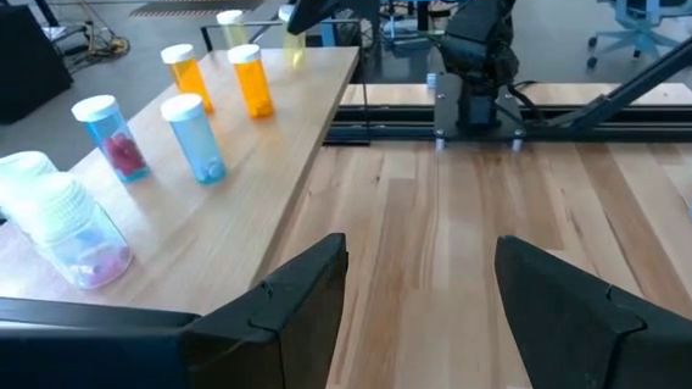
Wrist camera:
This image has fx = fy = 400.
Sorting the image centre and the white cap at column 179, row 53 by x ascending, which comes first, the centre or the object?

The object

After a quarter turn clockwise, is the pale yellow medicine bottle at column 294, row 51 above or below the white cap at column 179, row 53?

Below

